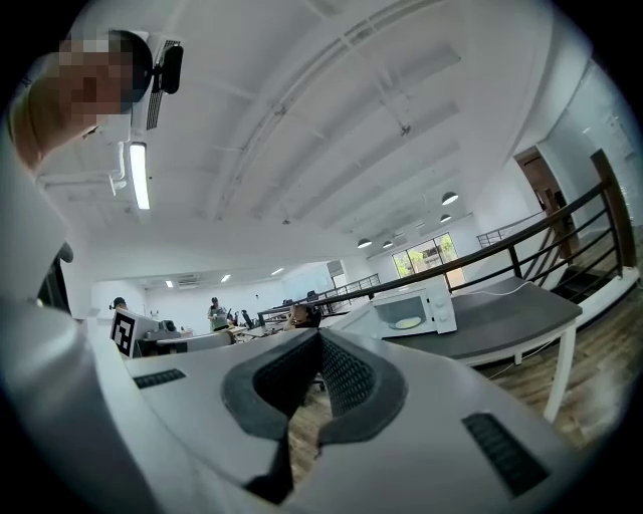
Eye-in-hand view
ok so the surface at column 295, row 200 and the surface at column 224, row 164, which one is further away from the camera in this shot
surface at column 295, row 200
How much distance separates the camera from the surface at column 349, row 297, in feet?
6.1
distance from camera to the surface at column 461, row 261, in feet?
3.5
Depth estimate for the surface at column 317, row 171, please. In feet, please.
11.6
